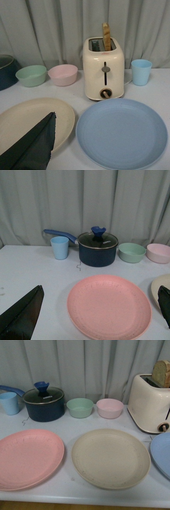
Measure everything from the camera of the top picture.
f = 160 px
From the tips of the fingers, how far forward along the approach axis is the blue plate located at column 121, row 132?
[A] 33 cm
[B] 8 cm
[C] 21 cm
[D] 13 cm
[C]
Which way to the beige plate located at column 21, row 125 from the tool tip, left or right?
[A] left
[B] right
[A]
How far must you still advance to be level with the beige plate located at column 21, row 125?
[A] 23 cm
[B] 15 cm
[C] 10 cm
[A]
Operator here: in the gripper camera, should I jog up or down to aim at the beige plate located at column 21, row 125?
[A] down
[B] up
[A]
Is the blue plate located at column 121, row 132 sitting left or right of the fingertips?
[A] left
[B] right
[B]
